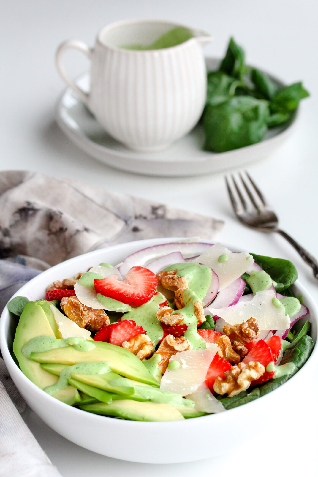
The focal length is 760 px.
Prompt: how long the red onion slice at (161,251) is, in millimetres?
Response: ~63 mm.

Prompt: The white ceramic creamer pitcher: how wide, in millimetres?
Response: ~115 mm.

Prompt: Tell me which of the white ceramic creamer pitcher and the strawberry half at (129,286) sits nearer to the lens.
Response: The strawberry half.

